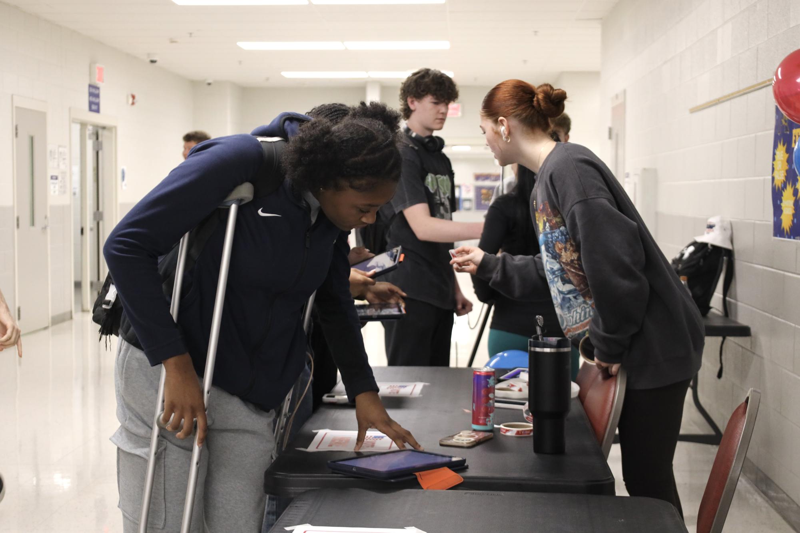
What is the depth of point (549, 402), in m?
1.672
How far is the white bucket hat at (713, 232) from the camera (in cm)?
410.9
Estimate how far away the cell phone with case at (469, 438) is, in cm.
175.1
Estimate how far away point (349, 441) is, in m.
1.770
